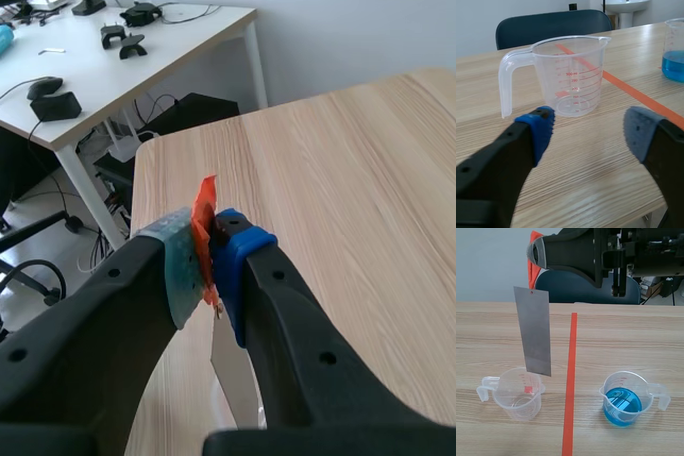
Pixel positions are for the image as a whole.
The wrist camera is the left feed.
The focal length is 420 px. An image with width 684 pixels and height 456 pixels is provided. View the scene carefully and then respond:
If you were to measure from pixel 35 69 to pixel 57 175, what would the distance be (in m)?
1.020

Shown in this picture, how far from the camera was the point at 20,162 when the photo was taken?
1455 millimetres

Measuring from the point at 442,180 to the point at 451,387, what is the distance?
0.287 metres

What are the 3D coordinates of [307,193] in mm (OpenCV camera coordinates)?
(115, -50, 592)

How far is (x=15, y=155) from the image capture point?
56.31 inches

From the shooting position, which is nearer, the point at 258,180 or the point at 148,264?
the point at 148,264

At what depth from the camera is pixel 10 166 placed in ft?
4.573

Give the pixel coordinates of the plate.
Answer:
(233,372)

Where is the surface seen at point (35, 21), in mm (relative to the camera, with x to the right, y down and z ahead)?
(-721, -774, 1558)

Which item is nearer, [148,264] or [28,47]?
[148,264]

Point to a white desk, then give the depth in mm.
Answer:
[116,48], 1165 mm

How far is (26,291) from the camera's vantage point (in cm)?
161.2

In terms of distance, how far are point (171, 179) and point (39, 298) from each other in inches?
43.89

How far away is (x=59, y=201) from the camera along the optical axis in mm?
1981

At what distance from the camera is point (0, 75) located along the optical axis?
1.217 metres

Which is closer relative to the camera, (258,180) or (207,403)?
(207,403)

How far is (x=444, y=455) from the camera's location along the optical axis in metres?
0.044

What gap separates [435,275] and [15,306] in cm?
153.1

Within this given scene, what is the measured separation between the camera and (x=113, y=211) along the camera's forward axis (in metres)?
1.310
